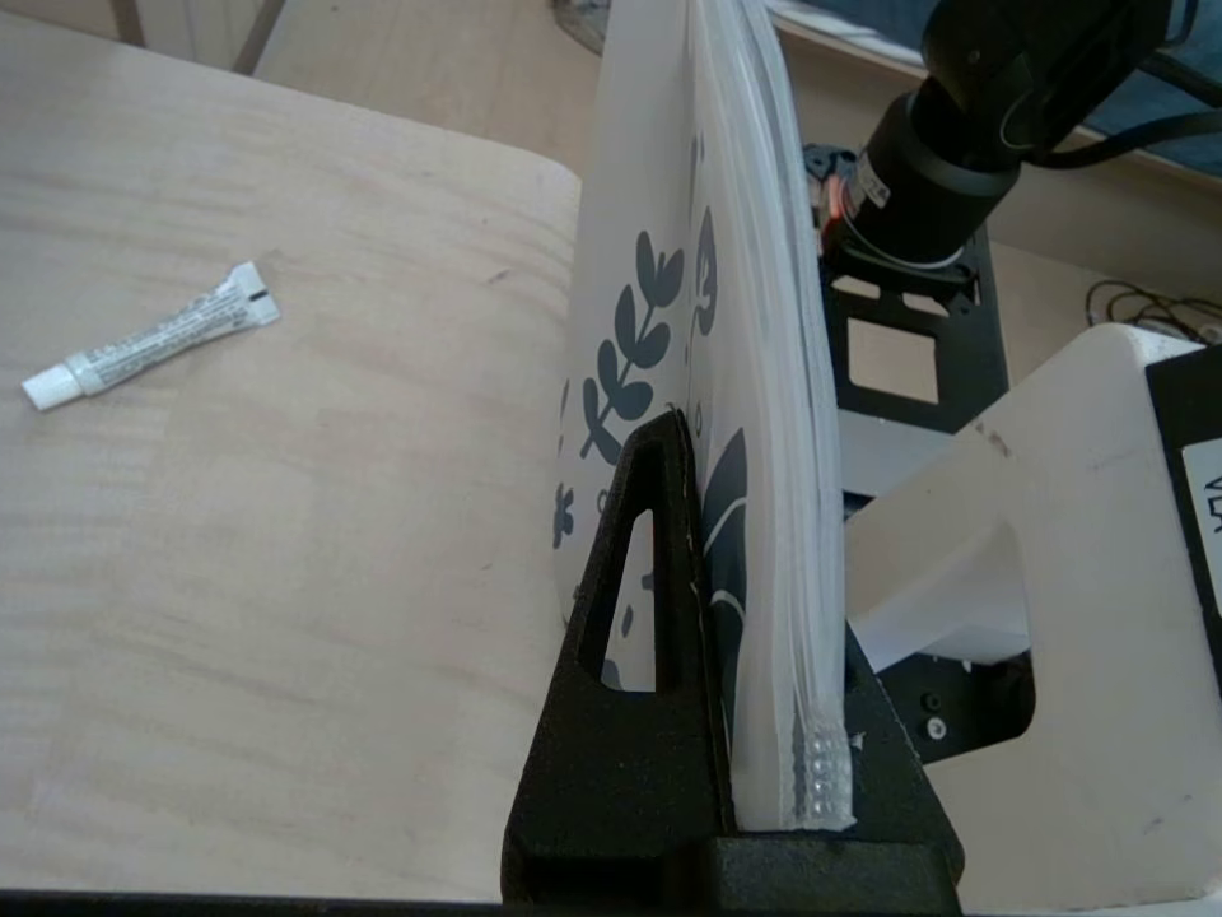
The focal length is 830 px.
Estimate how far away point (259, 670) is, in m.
0.226
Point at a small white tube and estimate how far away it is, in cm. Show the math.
Location: (150, 338)
Endpoints: (33, 404), (268, 287)
Size in the image = √((268 − 33)² + (404 − 287)²) = 263 px
Real size ≈ 7.6 cm
Depth = focal length × real size / size in the image = 830 × 7.6 / 263 = 24.0 cm
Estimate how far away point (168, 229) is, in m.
0.279
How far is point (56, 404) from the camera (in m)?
0.244
